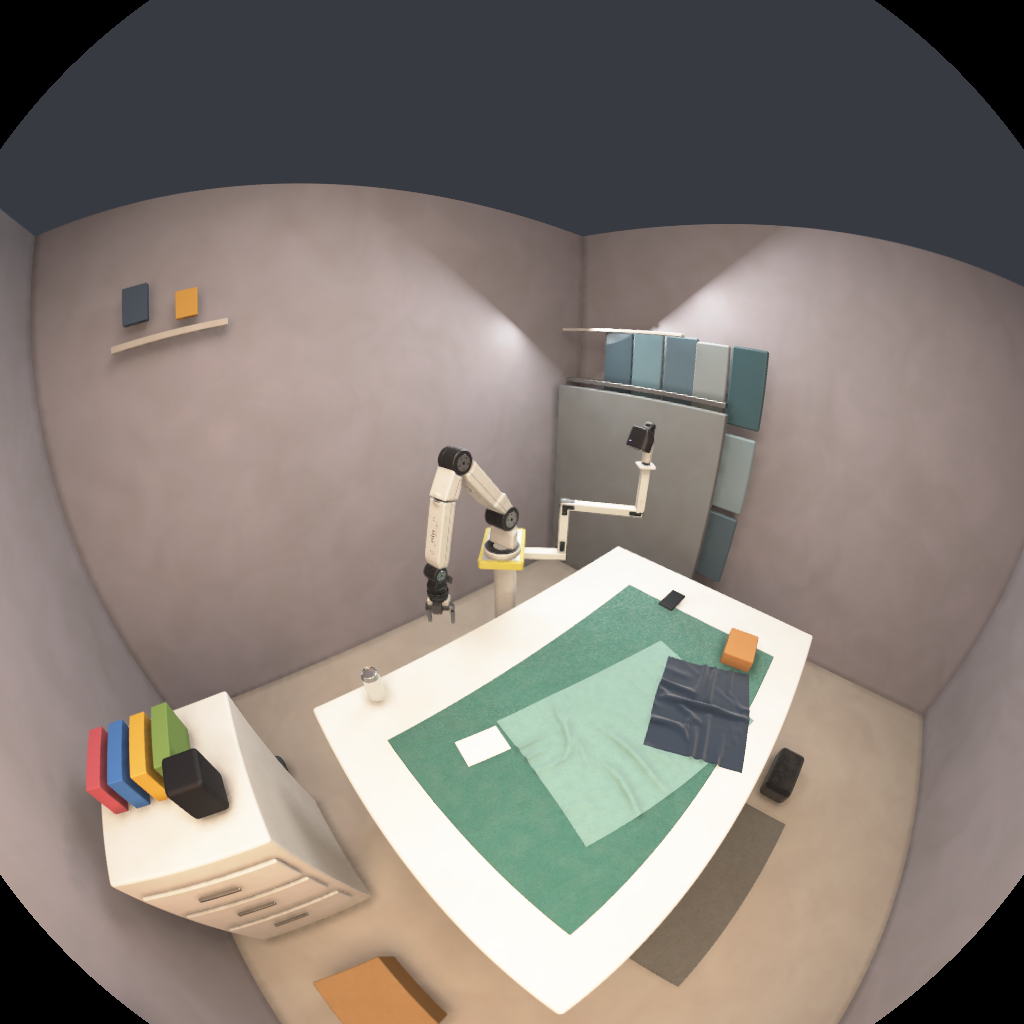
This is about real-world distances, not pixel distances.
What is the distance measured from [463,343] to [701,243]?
5.397 ft

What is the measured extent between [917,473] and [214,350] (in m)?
3.499

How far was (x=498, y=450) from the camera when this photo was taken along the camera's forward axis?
98.49 inches

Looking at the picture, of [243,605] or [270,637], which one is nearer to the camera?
[243,605]

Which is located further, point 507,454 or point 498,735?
point 507,454

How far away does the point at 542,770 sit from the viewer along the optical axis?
2.732ft

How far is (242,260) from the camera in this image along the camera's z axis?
1.099 meters

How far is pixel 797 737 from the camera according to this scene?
141.2 centimetres

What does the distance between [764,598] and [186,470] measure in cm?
337.5

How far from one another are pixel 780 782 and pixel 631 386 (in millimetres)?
2408

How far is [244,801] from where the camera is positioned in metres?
0.559

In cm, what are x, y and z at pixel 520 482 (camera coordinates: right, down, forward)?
(6.2, -21.4, 274.4)

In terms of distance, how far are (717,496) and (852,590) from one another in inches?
43.47

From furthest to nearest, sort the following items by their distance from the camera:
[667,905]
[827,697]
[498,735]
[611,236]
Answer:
[611,236]
[827,697]
[498,735]
[667,905]

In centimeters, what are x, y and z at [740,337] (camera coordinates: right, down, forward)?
(135.8, -103.7, 179.7)

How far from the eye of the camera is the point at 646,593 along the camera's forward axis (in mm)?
1548

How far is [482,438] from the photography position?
2.378 meters

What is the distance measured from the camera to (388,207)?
1.424 metres

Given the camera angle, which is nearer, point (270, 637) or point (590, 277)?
point (270, 637)

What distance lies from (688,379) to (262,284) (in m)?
2.312

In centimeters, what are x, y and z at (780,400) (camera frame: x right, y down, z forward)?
(155.2, -64.4, 173.8)

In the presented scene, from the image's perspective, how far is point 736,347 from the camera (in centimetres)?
170.4

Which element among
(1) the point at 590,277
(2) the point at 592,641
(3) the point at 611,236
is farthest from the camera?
(1) the point at 590,277
